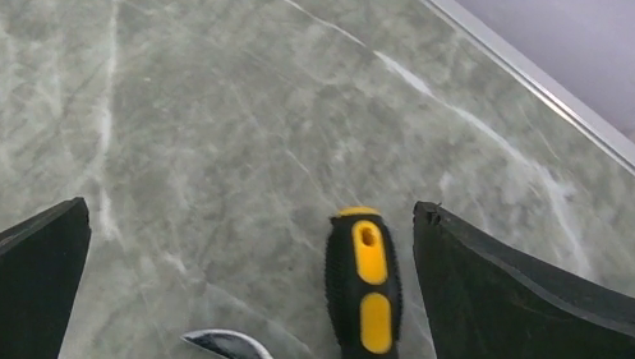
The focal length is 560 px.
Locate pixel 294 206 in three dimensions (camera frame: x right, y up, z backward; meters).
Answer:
(-0.010, -0.010, -0.223)

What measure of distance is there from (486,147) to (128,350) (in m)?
0.166

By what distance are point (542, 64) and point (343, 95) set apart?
0.117 metres

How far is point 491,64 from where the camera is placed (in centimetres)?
26.4

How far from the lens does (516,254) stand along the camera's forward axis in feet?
0.359

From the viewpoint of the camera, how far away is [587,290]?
91 millimetres

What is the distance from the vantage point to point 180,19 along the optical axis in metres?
0.253

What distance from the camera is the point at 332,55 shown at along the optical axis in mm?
255

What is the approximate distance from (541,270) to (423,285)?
0.047 metres

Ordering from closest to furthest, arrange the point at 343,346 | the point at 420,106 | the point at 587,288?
the point at 587,288 → the point at 343,346 → the point at 420,106

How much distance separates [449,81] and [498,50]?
0.035m

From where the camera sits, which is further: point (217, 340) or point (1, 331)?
point (217, 340)

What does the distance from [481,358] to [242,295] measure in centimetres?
11.6

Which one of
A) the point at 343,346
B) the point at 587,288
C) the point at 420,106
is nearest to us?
the point at 587,288

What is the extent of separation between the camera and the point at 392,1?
272mm

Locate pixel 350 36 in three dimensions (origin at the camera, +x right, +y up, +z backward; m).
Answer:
(0.015, 0.068, -0.261)

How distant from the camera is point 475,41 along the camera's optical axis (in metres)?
0.269

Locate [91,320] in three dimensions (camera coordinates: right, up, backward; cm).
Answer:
(-8.2, -5.1, -19.7)

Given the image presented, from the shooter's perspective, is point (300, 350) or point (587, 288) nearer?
point (587, 288)

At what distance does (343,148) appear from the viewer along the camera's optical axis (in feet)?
0.776

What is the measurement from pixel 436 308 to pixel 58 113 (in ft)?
0.578

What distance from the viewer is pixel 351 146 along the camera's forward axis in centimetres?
23.8

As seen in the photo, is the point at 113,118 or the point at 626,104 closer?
the point at 113,118
